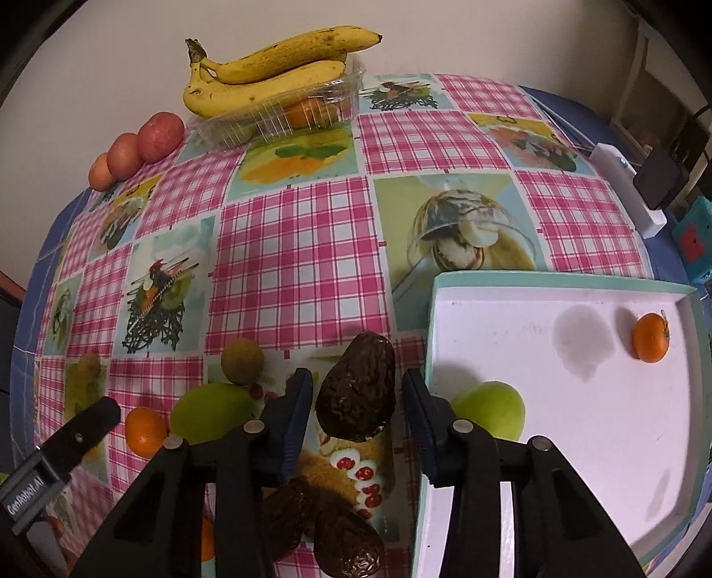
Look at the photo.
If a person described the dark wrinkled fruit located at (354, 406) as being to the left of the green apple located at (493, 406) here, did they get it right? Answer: Yes
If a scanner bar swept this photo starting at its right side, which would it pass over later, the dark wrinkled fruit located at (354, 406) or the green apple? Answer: The dark wrinkled fruit
